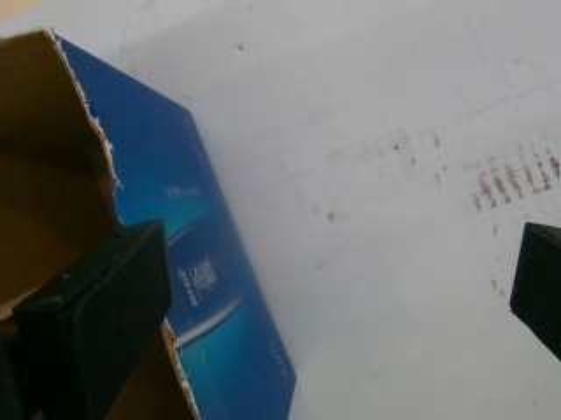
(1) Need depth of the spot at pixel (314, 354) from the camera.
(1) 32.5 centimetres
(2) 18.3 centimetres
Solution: 1
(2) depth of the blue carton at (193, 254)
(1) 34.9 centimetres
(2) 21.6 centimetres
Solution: 2
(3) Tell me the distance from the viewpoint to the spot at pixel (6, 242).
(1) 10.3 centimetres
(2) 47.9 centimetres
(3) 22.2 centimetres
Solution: 3
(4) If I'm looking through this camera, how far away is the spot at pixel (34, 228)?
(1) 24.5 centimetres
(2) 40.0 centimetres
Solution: 1
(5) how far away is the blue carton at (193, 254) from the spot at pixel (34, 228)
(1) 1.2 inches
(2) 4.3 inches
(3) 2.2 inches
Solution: 2
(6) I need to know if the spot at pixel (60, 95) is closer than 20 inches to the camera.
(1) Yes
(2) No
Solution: 1
